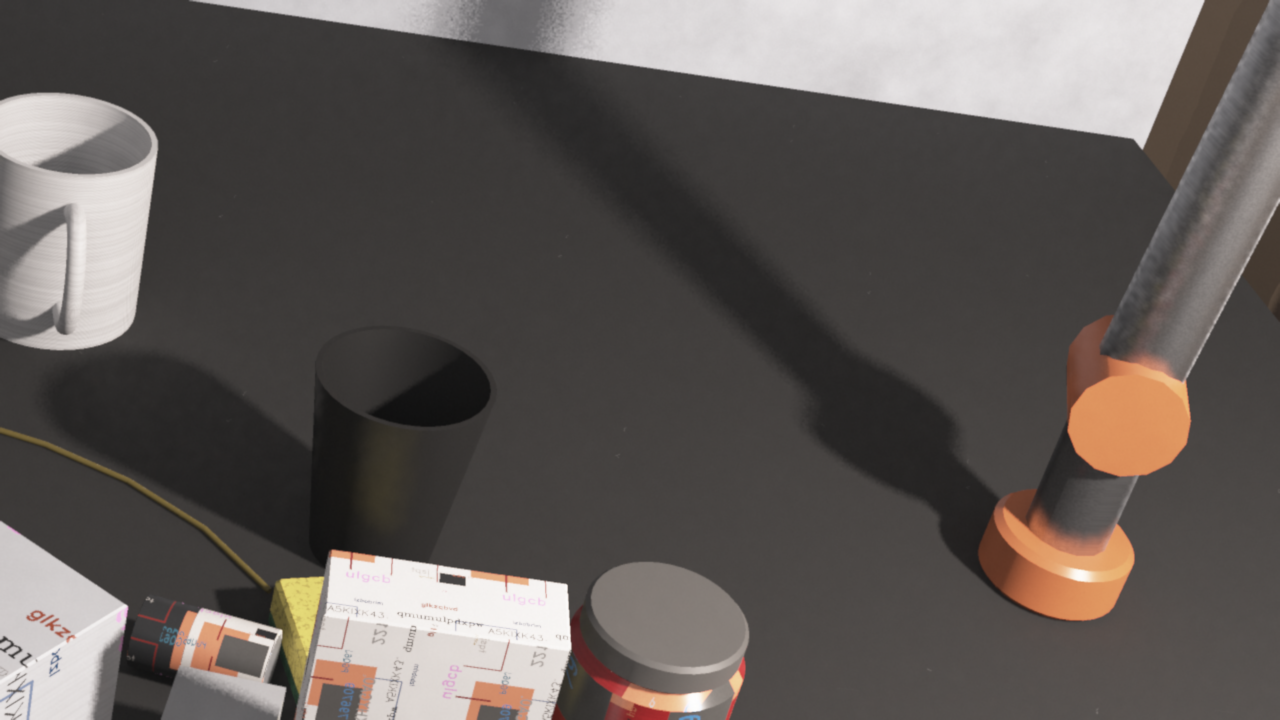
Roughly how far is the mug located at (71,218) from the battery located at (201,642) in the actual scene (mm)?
about 263mm
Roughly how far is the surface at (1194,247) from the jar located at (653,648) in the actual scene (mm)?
about 363mm
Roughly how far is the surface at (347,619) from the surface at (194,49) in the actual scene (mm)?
about 814mm
